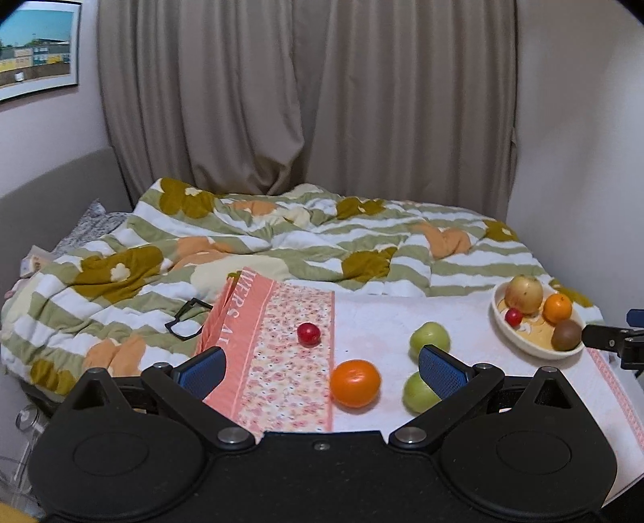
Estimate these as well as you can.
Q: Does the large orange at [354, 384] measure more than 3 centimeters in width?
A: Yep
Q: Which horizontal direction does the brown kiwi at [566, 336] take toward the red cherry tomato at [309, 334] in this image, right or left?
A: left
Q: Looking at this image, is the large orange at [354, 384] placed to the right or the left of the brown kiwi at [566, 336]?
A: left
